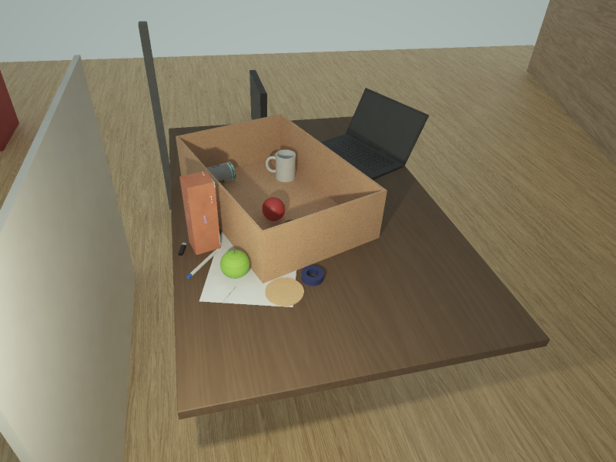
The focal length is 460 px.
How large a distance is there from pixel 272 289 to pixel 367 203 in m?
0.355

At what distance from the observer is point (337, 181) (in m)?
1.493

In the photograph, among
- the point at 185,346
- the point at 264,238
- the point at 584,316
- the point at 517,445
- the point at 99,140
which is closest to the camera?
the point at 185,346

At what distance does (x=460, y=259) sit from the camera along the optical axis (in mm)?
1339

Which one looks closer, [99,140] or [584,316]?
[99,140]

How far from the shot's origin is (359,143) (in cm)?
187.9

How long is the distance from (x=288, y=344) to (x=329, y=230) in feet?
1.118

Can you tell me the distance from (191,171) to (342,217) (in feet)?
1.780

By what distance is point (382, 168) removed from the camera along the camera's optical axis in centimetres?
172.5

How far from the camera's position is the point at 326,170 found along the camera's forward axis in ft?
5.017

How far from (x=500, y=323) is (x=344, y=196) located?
23.72 inches

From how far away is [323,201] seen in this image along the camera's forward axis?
5.071ft

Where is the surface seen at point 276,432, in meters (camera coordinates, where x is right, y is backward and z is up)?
(-0.117, -1.730, -0.756)

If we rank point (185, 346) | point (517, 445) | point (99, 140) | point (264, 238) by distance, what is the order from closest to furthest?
point (185, 346)
point (264, 238)
point (517, 445)
point (99, 140)

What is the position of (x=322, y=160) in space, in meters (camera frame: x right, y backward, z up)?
(0.047, -1.535, 0.235)

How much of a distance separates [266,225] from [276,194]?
179 mm

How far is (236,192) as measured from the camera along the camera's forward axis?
1.565 meters

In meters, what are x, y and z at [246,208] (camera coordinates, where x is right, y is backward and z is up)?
(-0.199, -1.495, 0.074)

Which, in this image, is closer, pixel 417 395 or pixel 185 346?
pixel 185 346

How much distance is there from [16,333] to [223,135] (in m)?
0.936

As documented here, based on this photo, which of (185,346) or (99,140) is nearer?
(185,346)

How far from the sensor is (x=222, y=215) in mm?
1339

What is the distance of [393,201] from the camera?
5.150ft
